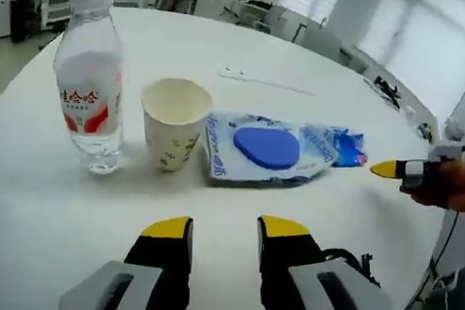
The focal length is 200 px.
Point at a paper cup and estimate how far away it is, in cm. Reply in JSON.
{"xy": [177, 104], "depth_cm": 21.1}
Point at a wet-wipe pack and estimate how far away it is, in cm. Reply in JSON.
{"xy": [253, 150], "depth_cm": 26.6}
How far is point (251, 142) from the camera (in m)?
0.275
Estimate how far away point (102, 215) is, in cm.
15.4
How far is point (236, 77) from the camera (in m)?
0.442
